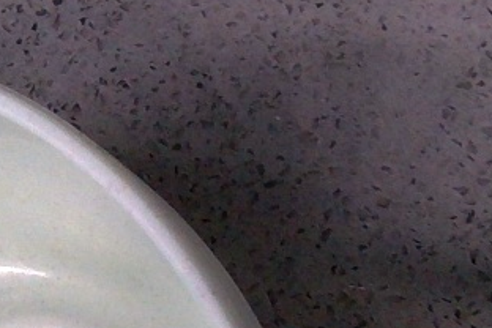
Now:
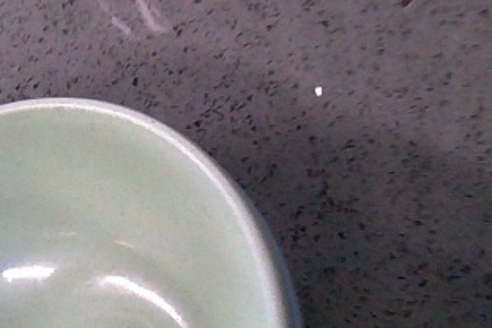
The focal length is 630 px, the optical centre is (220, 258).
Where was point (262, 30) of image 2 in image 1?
out of view
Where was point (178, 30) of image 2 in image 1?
out of view
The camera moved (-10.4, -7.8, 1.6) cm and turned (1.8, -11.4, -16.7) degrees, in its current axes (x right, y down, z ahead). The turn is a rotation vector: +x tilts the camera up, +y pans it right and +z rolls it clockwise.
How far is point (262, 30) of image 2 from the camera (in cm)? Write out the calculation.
In image 1: out of view, so can't triangulate
Depth: about 20.9 cm
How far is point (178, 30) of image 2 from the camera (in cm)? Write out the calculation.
In image 1: out of view, so can't triangulate
Depth: about 22.0 cm
